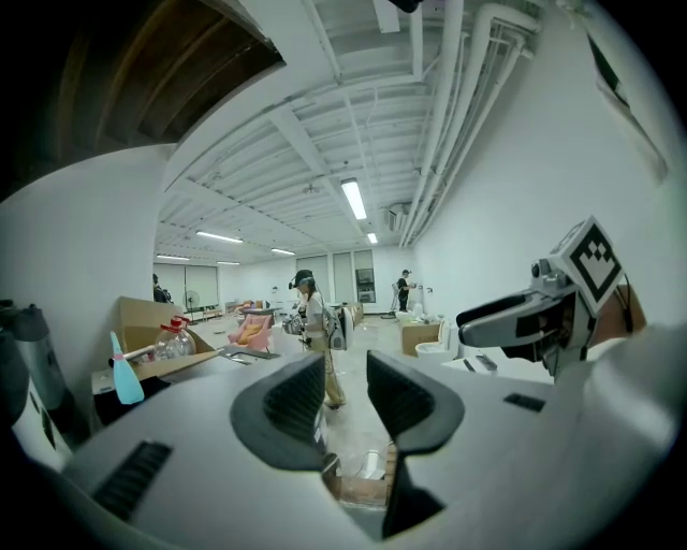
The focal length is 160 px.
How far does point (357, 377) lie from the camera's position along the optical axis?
2.128 metres

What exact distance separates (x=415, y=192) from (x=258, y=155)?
2026 mm

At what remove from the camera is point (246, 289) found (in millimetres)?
4951

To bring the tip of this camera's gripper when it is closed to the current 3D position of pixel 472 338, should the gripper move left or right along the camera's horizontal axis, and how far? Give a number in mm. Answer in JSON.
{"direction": "right", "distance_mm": 116}

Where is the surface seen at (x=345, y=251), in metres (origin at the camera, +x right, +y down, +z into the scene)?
(0.063, -0.647, 5.136)

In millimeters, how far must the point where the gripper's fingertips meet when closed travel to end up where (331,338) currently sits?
1520

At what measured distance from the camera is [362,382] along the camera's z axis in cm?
198.8

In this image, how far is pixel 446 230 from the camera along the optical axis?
228.8 centimetres

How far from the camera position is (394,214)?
117.02 inches

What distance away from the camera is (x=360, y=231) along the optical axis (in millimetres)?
3910

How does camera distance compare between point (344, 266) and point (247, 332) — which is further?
point (344, 266)

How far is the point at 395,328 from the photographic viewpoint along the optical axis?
416.1cm

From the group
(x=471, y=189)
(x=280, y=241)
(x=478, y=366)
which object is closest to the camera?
(x=478, y=366)

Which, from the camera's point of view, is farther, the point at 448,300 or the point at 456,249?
the point at 448,300

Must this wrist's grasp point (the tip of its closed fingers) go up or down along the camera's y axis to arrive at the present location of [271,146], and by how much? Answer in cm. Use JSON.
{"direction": "up", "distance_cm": 137.9}

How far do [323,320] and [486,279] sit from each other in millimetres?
1652

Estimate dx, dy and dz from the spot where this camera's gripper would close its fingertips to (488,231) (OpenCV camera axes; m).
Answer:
(1.347, -0.431, 1.070)

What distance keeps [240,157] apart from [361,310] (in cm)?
478.5

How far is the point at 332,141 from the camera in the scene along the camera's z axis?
1412 mm

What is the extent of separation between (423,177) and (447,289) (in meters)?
1.828

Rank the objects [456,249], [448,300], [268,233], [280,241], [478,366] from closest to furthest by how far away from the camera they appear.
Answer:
[478,366], [456,249], [448,300], [268,233], [280,241]

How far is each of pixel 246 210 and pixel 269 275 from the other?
270.7cm

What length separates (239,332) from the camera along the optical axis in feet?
8.586

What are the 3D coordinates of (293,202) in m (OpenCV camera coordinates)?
(-0.870, -1.225, 2.650)

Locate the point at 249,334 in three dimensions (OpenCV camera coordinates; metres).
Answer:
(-1.695, 1.137, 2.590)

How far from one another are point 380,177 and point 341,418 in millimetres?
3022

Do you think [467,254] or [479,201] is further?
[467,254]
